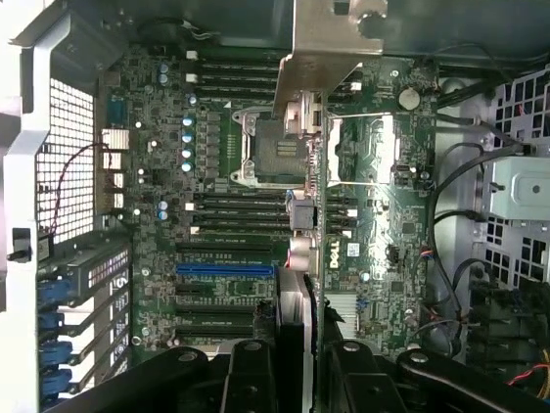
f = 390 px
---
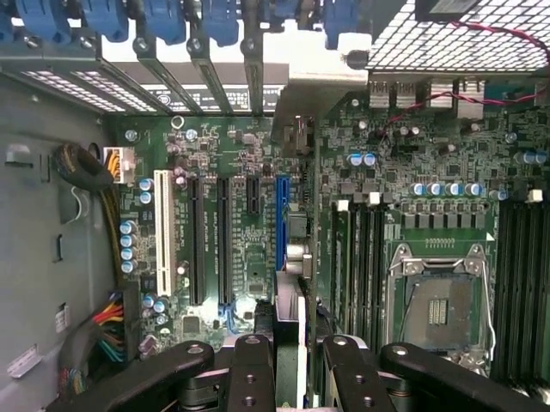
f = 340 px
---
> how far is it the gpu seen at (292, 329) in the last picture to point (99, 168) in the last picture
Approx. 5.9 in
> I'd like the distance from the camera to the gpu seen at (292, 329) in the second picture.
Approx. 4.8 in
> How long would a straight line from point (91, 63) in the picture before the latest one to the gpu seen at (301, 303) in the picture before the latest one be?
Approx. 9.6 in
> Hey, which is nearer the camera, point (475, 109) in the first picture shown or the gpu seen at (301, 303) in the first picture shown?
The gpu seen at (301, 303) in the first picture shown
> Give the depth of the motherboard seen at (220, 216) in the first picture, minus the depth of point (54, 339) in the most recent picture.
7.3 in
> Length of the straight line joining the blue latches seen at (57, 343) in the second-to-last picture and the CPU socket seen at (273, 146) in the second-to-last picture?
Approx. 9.0 in
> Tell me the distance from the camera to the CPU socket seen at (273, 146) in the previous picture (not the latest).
Approx. 14.1 in
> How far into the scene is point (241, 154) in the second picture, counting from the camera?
Approx. 9.4 in
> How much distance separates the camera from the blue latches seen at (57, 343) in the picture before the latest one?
Approx. 9.9 in
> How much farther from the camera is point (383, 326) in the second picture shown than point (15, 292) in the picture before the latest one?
1.4 in
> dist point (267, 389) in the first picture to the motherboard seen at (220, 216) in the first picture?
Approx. 11.2 in
